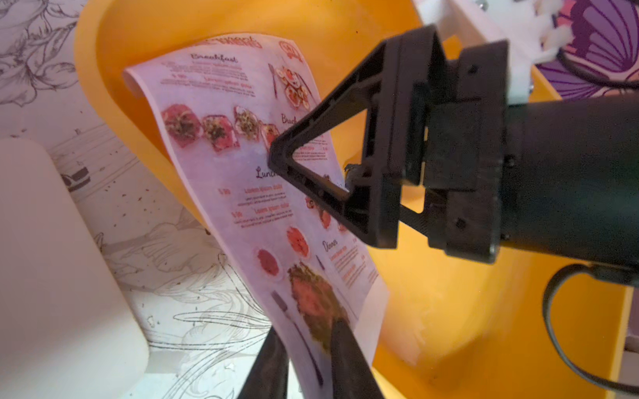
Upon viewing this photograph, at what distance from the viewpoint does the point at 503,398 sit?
20.0 centimetres

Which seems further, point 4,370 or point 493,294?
point 493,294

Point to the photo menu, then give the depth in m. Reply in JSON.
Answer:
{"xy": [241, 180], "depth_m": 0.121}

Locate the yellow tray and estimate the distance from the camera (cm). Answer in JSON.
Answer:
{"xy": [477, 339], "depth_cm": 22.9}

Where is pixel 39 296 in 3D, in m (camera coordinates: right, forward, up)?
(-0.150, 0.139, -0.048)

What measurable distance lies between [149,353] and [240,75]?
0.526 ft

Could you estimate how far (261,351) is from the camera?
79mm

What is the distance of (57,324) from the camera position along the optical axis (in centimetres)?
14.0

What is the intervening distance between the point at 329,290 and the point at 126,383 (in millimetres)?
130

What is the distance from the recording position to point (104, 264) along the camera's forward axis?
15.2cm

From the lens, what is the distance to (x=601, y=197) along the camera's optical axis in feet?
0.265

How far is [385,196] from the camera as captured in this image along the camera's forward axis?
87 mm

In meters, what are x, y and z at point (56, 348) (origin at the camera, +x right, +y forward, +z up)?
(-0.139, 0.139, -0.074)

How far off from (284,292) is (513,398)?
0.204 metres

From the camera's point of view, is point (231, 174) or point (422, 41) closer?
point (422, 41)

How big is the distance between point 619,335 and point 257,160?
0.252 metres

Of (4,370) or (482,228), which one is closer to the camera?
(482,228)

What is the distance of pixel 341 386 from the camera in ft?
0.226

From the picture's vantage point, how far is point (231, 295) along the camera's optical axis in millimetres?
177
